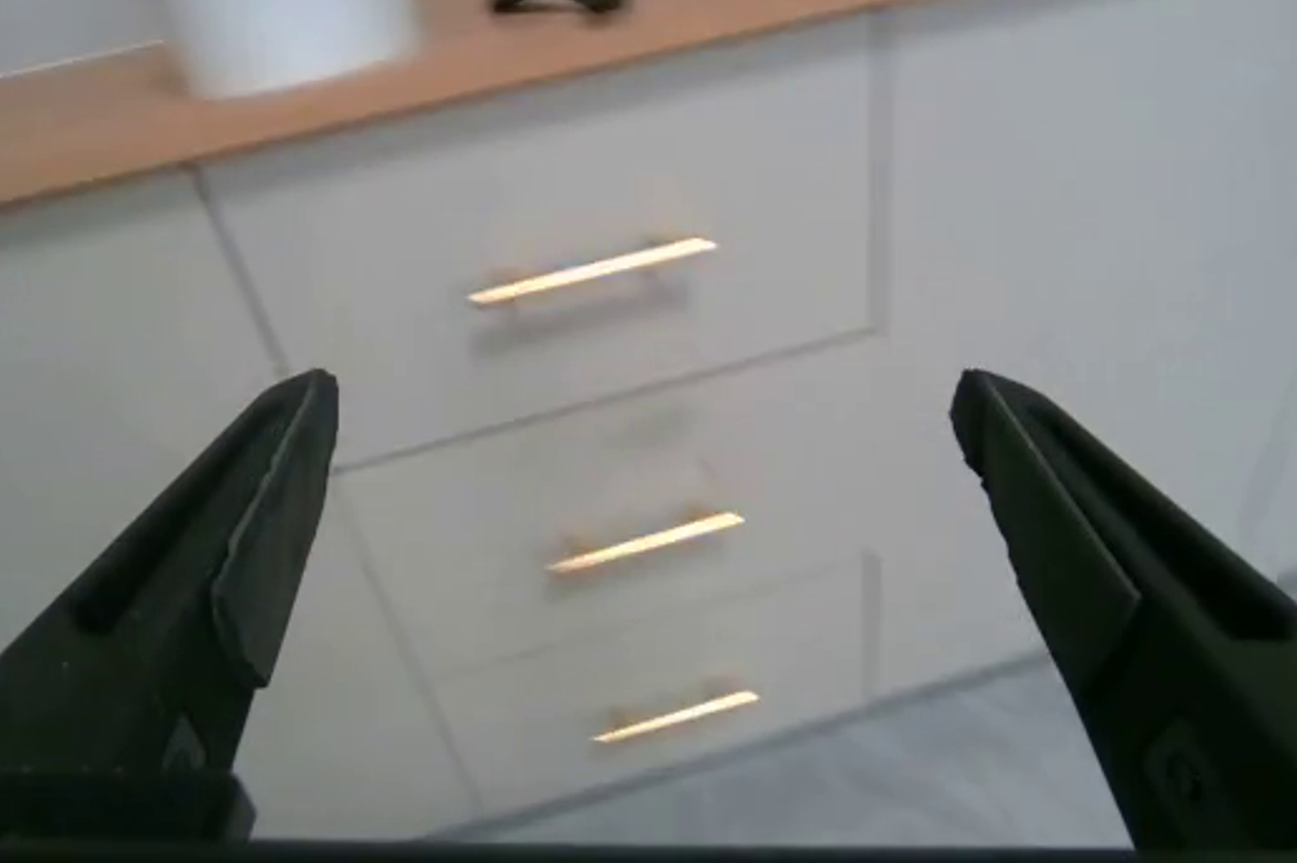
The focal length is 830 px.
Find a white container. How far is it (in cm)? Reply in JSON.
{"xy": [269, 11], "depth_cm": 42.4}
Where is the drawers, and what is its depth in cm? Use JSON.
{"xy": [595, 277], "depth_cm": 50.7}
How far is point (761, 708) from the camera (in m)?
0.856
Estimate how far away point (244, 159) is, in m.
0.441
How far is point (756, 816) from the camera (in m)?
0.825
